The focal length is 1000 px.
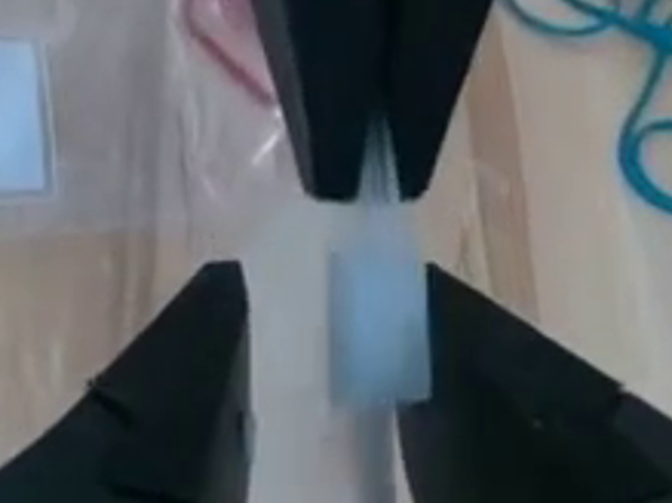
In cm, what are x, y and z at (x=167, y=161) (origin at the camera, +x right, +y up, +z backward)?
(-4.8, 2.6, -27.7)

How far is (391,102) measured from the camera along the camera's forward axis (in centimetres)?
9.5

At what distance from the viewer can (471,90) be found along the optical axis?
0.31m

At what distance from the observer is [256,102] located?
29.0 cm

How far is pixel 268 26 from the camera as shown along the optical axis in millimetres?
97

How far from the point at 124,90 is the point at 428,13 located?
0.20m

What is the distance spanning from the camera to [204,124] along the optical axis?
0.930 feet

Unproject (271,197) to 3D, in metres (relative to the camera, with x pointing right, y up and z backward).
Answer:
(-0.019, 0.016, -0.282)

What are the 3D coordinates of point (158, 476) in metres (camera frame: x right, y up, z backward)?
(-0.011, -0.014, -0.064)

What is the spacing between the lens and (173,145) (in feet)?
0.92

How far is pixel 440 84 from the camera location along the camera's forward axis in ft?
0.31

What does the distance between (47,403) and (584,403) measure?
0.643ft

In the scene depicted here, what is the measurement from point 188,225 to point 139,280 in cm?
2.1

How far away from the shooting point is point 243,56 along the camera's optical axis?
0.29 meters

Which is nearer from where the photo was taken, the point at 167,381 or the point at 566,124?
the point at 167,381

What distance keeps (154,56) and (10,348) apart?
94 mm

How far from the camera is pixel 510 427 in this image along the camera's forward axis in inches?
2.98

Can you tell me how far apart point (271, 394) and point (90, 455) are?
0.20m

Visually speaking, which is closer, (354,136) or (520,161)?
(354,136)
